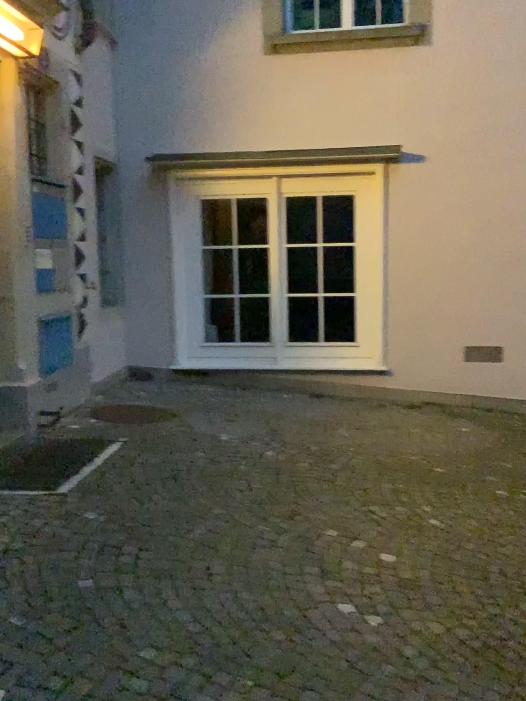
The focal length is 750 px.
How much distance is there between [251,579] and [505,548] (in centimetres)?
132

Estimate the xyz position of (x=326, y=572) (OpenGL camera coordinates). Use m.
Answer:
(0.27, -0.96, -3.27)

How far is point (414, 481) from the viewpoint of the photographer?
4.50m

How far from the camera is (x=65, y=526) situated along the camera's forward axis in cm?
355

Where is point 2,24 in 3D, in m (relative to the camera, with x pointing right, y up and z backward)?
(-1.54, 1.93, -4.39)

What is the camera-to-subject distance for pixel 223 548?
3.44 m

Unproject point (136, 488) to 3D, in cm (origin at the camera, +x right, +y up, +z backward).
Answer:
(-68, -74, -409)

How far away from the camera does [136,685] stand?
2.44 metres

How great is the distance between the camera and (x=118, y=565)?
126 inches

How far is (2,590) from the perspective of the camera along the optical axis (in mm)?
2960

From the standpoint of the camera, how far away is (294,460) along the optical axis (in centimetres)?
476

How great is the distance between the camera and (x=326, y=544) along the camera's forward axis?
3551mm

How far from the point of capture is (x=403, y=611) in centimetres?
299
